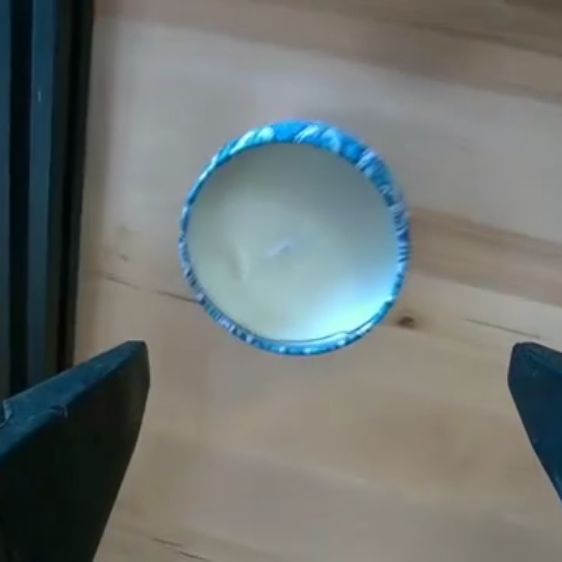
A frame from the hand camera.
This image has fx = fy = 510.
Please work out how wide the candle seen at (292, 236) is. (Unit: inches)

2.4 inches

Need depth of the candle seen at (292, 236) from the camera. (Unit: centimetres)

13.1 centimetres

